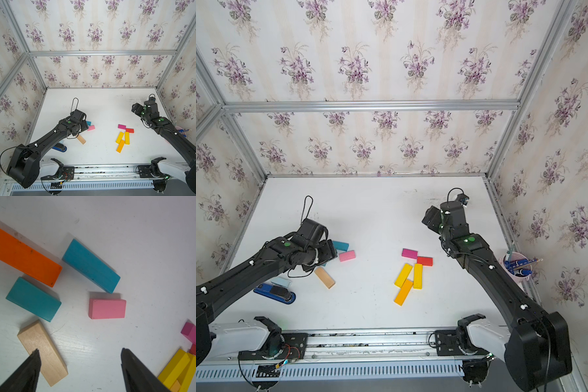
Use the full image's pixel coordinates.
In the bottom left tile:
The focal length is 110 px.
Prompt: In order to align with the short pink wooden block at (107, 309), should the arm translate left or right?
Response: right

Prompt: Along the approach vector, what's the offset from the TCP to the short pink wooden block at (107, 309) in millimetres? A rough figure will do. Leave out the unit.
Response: 80

